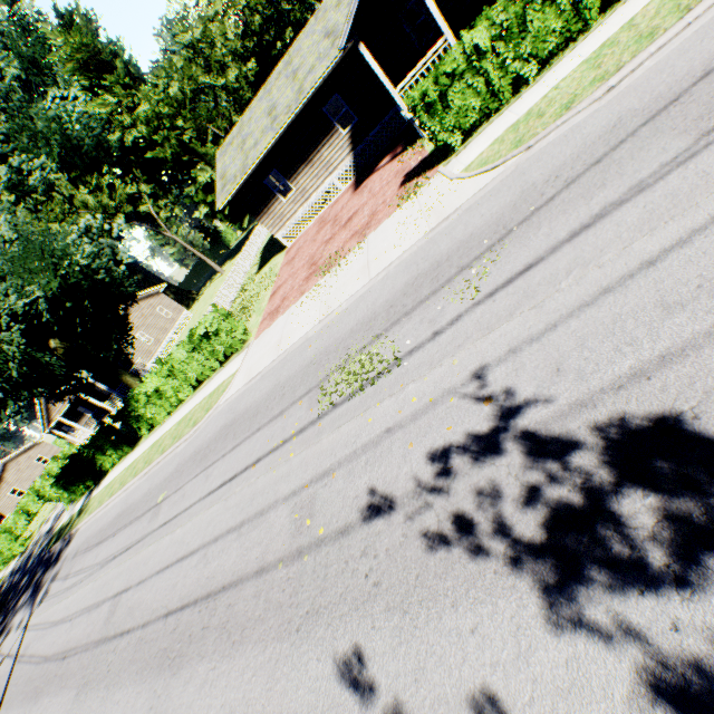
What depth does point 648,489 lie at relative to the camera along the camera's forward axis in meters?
3.08

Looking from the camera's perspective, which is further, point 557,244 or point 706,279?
point 557,244

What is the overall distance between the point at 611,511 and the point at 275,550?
5.23 m

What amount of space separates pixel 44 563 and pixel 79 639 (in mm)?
15228

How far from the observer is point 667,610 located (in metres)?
2.61

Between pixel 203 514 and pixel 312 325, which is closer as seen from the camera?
pixel 203 514

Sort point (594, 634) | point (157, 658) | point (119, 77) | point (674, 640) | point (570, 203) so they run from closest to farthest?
1. point (674, 640)
2. point (594, 634)
3. point (570, 203)
4. point (157, 658)
5. point (119, 77)

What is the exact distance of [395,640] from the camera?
3871 millimetres

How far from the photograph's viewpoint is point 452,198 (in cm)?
935

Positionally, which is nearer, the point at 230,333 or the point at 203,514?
the point at 203,514

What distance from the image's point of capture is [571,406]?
397 centimetres

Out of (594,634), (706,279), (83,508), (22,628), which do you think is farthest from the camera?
(83,508)

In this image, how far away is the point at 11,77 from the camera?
41219mm

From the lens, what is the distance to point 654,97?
6016 mm

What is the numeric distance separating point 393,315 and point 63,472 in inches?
1032

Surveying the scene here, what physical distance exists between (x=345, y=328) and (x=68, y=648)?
41.0ft

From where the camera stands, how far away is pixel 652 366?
11.9 feet

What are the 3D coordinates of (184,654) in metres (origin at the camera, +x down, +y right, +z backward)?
(5.31, -3.08, -6.38)

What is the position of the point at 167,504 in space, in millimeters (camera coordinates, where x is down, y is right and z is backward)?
(4775, -6108, -11531)

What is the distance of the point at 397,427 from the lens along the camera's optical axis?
5816mm

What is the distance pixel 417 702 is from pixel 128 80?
165 feet

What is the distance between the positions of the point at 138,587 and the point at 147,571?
14.9 inches

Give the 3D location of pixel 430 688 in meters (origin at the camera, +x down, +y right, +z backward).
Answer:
(3.14, 0.69, -3.38)
